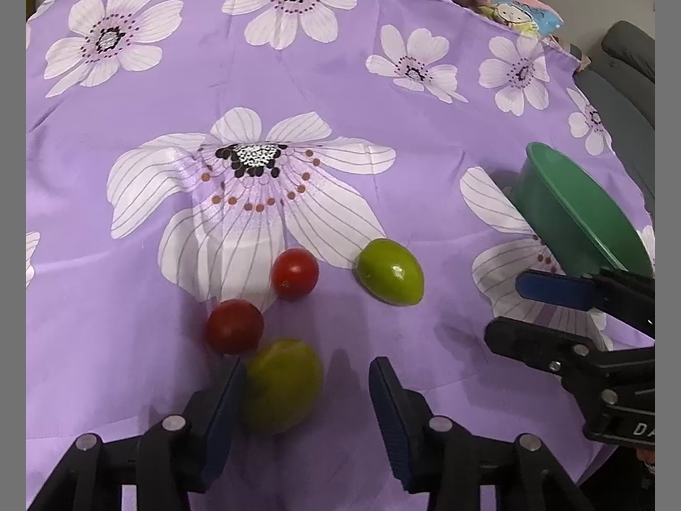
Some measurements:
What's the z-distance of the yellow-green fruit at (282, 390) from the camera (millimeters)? About 114mm
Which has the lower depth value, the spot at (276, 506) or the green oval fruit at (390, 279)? The spot at (276, 506)
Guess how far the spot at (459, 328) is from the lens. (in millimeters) About 194mm
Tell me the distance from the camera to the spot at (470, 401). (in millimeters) About 160mm
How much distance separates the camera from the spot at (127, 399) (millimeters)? About 106mm
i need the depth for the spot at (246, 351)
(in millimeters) About 141mm
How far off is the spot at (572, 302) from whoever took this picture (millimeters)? About 147mm
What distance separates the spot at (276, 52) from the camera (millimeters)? About 441mm
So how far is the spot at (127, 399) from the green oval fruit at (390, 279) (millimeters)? About 152mm
